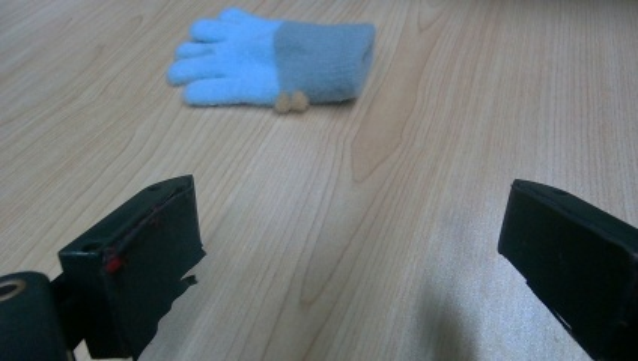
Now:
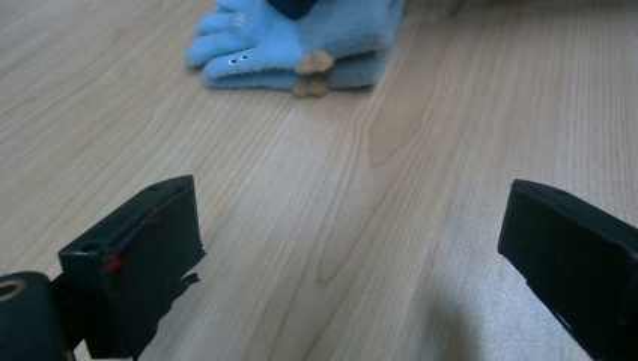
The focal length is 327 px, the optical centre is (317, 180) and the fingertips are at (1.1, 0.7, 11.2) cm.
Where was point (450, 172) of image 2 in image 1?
[432, 186]
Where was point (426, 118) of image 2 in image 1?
[408, 131]
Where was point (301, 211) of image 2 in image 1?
[284, 230]
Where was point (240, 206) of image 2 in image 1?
[224, 224]
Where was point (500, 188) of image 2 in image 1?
[481, 202]
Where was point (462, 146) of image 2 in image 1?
[444, 159]
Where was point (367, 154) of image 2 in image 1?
[350, 170]
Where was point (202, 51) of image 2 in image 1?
[182, 75]
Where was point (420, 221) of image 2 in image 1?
[402, 239]
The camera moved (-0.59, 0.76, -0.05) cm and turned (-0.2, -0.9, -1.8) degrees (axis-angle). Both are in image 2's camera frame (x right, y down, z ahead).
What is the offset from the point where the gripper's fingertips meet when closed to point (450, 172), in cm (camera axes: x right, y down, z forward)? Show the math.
Same point in image 1: (432, 186)
Lens distortion: small
Without the rotation = (432, 186) rotated by (0.2, 0.9, 1.8) degrees = (438, 189)
Shift in y = 189 - 172 = 17 px
Pixels from centre = 189 - 180 = 9 px
Depth = (focal length × move down - pixels from centre × move ahead) / shift = (327 × 0.76 - 9 × (-0.05)) / 17 = (248.52 - (-0.45)) / 17 = 248.97 / 17 = 14.6 cm
Right of the camera = (x - centre x) × depth / focal length = (450 - 317) × 14.6 / 327 = 5.9 cm
Down from the camera = (y - centre y) × depth / focal length = (172 - 180) × 14.6 / 327 = -0.4 cm
Offset = (right, down, depth) - fingertips = (5.9, -0.4, 14.6) - (1.1, 0.7, 11.2) = (4.8, -1.1, 3.4) cm
Would closing now pinch that exact spot? no
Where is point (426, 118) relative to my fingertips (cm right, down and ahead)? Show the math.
Same point in image 1: (408, 131)
Lens distortion: small
Without the rotation = (408, 131) rotated by (0.2, 0.9, 1.8) degrees = (415, 133)
Shift in y = 133 - 118 = 15 px
Pixels from centre = 133 - 180 = -47 px
Depth = (focal length × move down - pixels from centre × move ahead) / shift = (327 × 0.76 - (-47) × (-0.05)) / 15 = (248.52 - 2.35) / 15 = 246.17 / 15 = 16.4 cm
Right of the camera = (x - centre x) × depth / focal length = (426 - 317) × 16.4 / 327 = 5.5 cm
Down from the camera = (y - centre y) × depth / focal length = (118 - 180) × 16.4 / 327 = -3.1 cm
Offset = (right, down, depth) - fingertips = (5.5, -3.1, 16.4) - (1.1, 0.7, 11.2) = (4.4, -3.8, 5.2) cm
Would closing now pinch that exact spot? no
